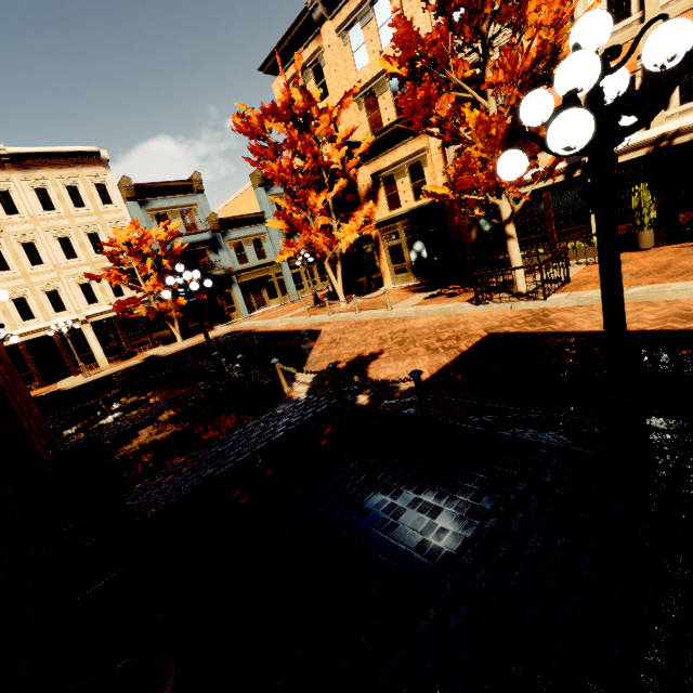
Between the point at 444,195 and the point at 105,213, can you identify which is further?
the point at 105,213

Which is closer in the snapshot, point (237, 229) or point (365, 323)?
point (365, 323)

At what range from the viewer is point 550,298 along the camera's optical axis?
31.2 ft

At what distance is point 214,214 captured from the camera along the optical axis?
87.9 feet

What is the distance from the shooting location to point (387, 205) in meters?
19.6

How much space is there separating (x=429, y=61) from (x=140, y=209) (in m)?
22.3

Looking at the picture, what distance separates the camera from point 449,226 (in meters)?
16.9

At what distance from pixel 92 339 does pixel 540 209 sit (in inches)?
1059

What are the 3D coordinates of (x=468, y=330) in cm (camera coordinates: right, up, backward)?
(325, 42, -924)

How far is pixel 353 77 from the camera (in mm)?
18094

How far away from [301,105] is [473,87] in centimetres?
1041

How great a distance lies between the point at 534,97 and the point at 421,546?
3.82m

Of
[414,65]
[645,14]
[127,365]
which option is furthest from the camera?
[127,365]

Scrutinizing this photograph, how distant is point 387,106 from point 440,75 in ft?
30.0

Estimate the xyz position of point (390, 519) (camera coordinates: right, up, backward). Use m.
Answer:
(0.45, -1.77, -3.56)

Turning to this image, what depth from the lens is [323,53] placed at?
61.6ft

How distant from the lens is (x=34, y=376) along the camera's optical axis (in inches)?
836

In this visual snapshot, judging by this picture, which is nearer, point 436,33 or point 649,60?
point 649,60

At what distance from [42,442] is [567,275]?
1571 cm

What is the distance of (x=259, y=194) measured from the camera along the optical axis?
29844 mm

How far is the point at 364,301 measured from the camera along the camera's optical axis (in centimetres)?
1889

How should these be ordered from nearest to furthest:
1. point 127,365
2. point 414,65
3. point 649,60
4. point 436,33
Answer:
point 649,60, point 436,33, point 414,65, point 127,365

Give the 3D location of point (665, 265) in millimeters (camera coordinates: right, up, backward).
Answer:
(8779, 2221, -9539)
